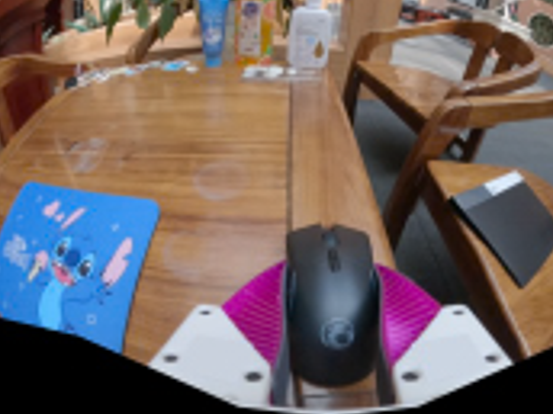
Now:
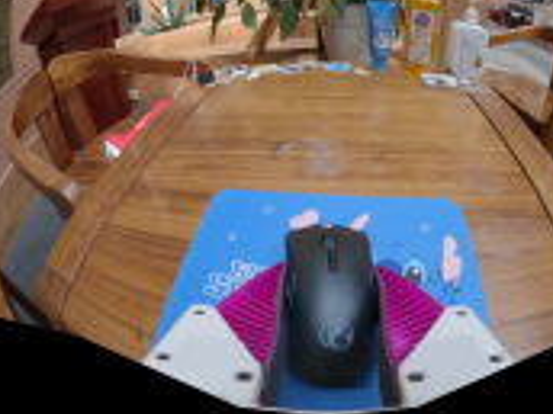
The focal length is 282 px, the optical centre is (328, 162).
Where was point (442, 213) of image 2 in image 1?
[138, 215]
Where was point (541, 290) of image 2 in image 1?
hidden
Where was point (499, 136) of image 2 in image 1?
[288, 130]
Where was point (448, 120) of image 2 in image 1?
[233, 114]
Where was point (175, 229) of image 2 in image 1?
[4, 210]
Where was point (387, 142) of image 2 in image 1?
[146, 140]
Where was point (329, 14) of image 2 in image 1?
hidden
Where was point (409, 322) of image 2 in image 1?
on the gripper
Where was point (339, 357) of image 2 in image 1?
on the gripper
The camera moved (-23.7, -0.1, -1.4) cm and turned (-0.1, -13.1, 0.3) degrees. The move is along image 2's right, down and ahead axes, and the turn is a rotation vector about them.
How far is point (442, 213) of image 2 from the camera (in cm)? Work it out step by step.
Match in image 1: (138, 215)
Lens distortion: too large to triangulate
Estimated depth ~ 26.3 cm
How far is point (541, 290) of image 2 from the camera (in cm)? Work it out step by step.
Match in image 1: hidden, so can't triangulate
Estimated depth ~ 17.8 cm
